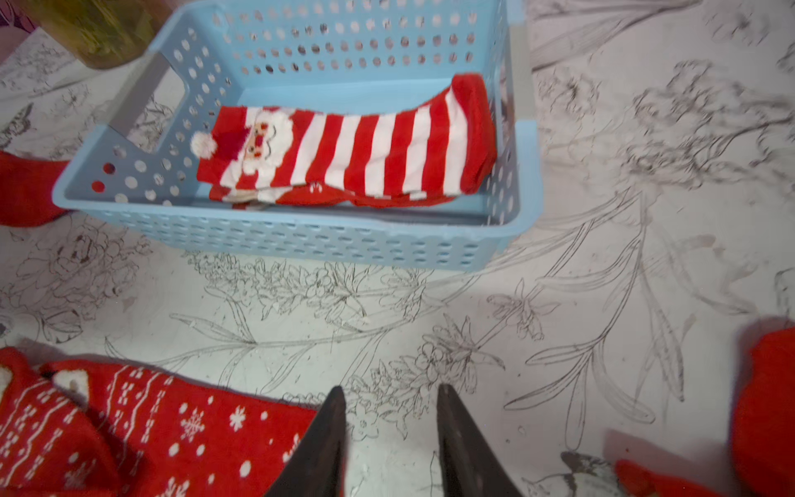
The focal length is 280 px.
**Question:** In the left-right direction, how far is the blue basket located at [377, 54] from the fingers?
**Answer:** 1.6 centimeters to the left.

**Question:** camera image wise should i go up or down to be aiming at the snowflake sock located at [208, 440]
**Answer:** Down.

**Question:** How much do the fingers need to go left or right to get in line with the snowflake sock located at [208, 440]?
**Answer:** 12.1 centimeters to the left.

**Question:** How far is the snowflake sock located at [208, 440] in front of your fingers, counting only the direction they point?
**Answer:** 4.7 centimeters.

